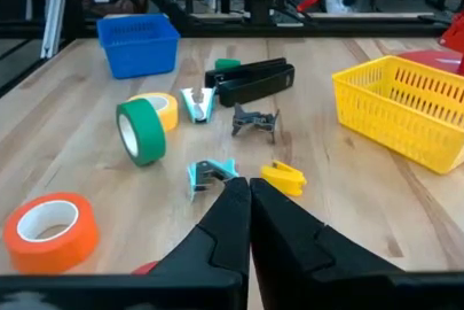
The distance separating the dark stapler remover at pixel x=253, y=121 from the fingertips is 30.3cm.
